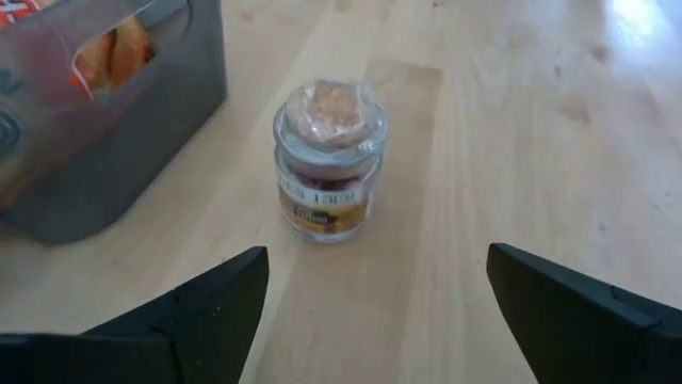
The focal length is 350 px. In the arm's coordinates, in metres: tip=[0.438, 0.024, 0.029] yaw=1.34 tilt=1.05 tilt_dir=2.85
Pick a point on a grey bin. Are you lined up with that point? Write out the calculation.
Grey bin: at (97, 128)
Going straight down, the gripper lands at: (363, 293)
Gap right in the image ≈ -0.096 m
Gap up in the image ≈ 0.038 m
Image right, in the arm's axes = (cos(yaw), sin(yaw)) = (cos(1.34), sin(1.34)) = (0.229, 0.973)
Image up, in the arm's axes = (-sin(yaw), cos(yaw)) = (-0.973, 0.229)
Move = gap right × image right + gap up × image up = -0.096 × (0.229, 0.973) + 0.038 × (-0.973, 0.229) = (-0.059, -0.085) m
Target = tip + move = (0.438, 0.024) + (-0.059, -0.085) = (0.379, -0.061) m
Length of the move = √((-0.059)² + (-0.085)²) = 0.103 m
Lined up (within 0.02 m)? 0.103 ≥ 0.02, so no
